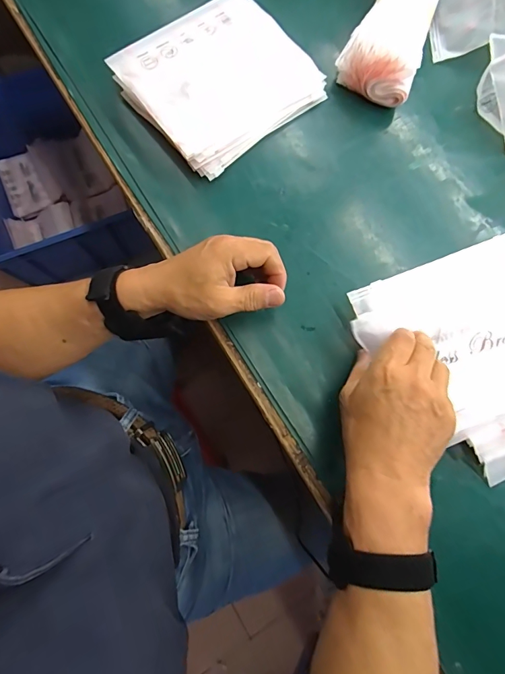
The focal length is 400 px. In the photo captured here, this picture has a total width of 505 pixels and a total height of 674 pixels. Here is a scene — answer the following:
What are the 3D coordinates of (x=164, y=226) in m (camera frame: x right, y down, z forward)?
(-0.097, -0.123, 0.425)

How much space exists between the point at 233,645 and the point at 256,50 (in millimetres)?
1294

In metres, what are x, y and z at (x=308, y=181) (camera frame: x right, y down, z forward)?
(0.063, -0.180, 0.447)

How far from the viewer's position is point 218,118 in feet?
1.381

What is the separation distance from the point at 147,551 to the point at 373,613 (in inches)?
6.82

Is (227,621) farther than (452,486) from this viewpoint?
Yes

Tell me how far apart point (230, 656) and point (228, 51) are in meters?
1.293

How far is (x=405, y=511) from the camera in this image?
0.304 meters

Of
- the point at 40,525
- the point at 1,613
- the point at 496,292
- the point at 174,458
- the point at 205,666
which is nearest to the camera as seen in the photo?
the point at 1,613

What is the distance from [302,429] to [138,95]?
1.301 feet

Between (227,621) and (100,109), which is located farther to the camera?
(227,621)

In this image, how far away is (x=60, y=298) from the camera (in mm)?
365

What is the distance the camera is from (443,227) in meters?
0.452

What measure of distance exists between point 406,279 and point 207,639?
3.736 feet

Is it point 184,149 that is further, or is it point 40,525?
point 184,149

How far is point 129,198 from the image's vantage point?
1.400 ft

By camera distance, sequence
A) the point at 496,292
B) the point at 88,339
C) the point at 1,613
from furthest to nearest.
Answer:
the point at 496,292
the point at 88,339
the point at 1,613

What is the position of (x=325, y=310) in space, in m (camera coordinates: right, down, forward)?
(0.077, -0.030, 0.425)

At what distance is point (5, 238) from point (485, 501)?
4.141 ft

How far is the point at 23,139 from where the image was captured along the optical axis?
1098 mm

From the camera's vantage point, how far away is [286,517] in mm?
622

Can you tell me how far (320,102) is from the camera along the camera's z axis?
0.466 meters

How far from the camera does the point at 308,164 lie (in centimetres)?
45.2
